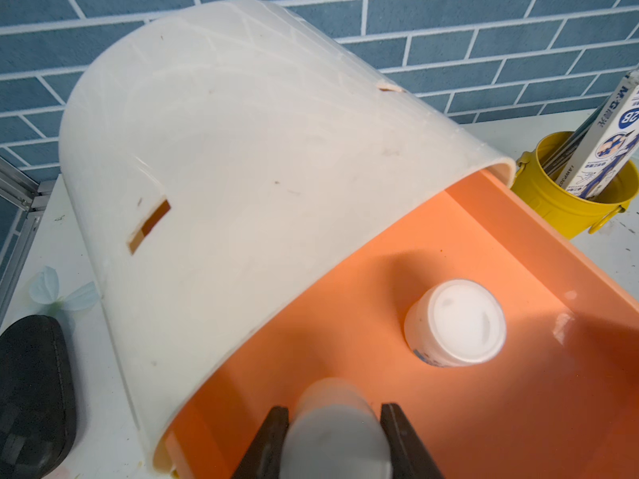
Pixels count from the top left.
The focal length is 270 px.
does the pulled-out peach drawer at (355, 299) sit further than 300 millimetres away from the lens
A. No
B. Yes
A
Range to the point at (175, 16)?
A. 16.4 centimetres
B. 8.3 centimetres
A
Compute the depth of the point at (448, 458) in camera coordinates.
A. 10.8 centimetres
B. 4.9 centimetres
A
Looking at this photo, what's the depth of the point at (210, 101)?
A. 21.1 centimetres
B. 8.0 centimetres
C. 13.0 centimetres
C
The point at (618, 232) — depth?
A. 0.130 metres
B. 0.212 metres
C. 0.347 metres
C
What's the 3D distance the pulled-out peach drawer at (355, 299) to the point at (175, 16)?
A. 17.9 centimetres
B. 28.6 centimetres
A
